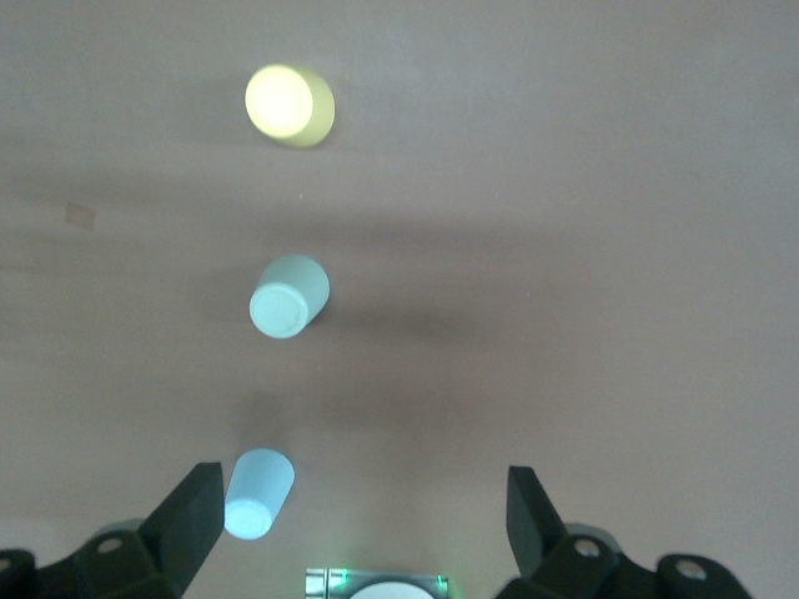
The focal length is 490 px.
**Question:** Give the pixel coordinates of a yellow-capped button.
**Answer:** Not in frame

**Question:** Can the camera see the cups right now?
**Answer:** Yes

